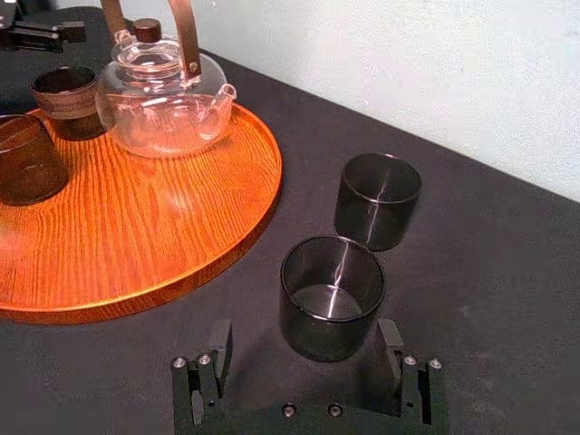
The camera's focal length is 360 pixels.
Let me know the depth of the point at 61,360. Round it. approx. 0.23 m
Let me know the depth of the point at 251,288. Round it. approx. 0.28 m
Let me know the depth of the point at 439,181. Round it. approx. 0.38 m
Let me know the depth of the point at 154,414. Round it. approx. 0.21 m
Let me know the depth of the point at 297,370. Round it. approx. 0.23 m
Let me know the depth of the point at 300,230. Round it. approx. 0.32 m
